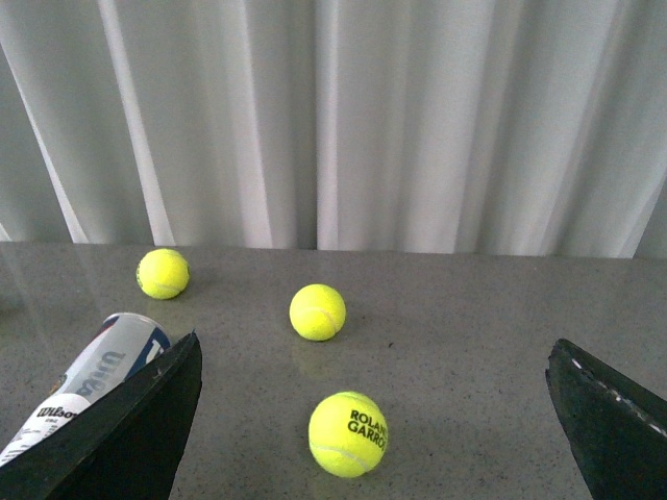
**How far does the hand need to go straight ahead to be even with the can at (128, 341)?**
23.3 centimeters

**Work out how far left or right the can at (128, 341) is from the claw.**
Left by 21.1 centimeters

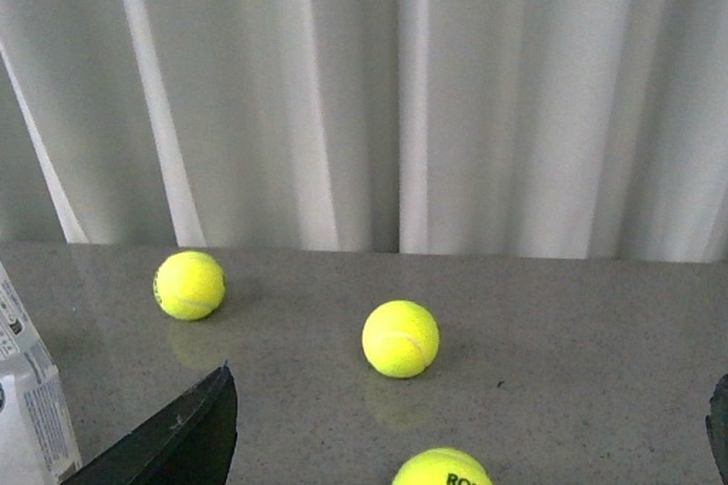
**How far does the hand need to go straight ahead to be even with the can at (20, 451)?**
14.1 centimeters

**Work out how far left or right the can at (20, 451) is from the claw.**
Left by 23.0 centimeters

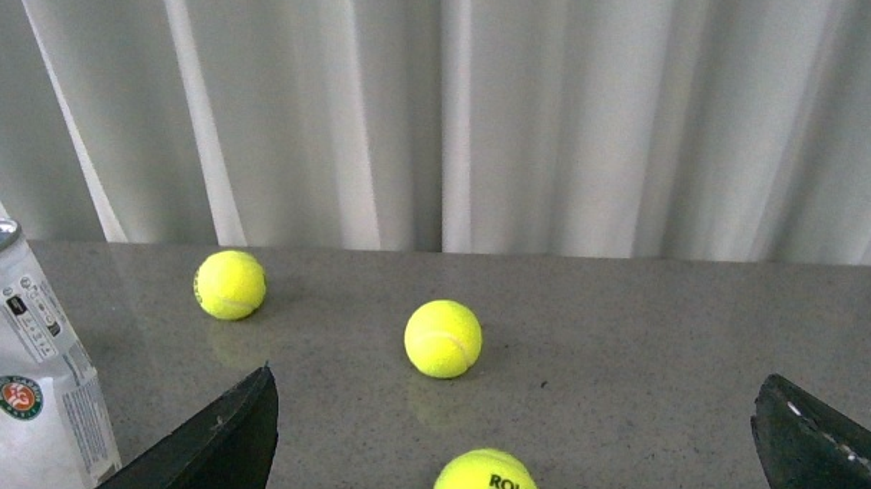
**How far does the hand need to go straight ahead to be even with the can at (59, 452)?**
14.1 centimeters

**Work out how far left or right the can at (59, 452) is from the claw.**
Left by 23.0 centimeters

